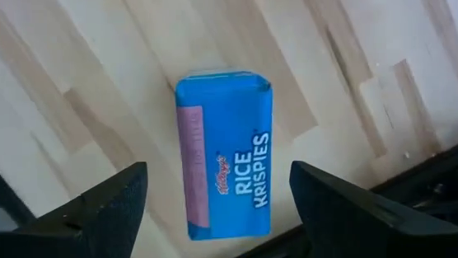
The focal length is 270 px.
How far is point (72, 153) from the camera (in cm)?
24.0
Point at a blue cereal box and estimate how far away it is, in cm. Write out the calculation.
Pixel: (224, 152)
Edges: (182, 158), (271, 153)
Apparent size = √((271 - 182)² + (158 - 153)²) = 89 px
True size ≈ 3.8 cm
Depth = focal length · true size / apparent size = 270 · 3.8 / 89 = 11.5 cm
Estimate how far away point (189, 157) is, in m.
0.114
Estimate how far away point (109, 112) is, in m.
0.231
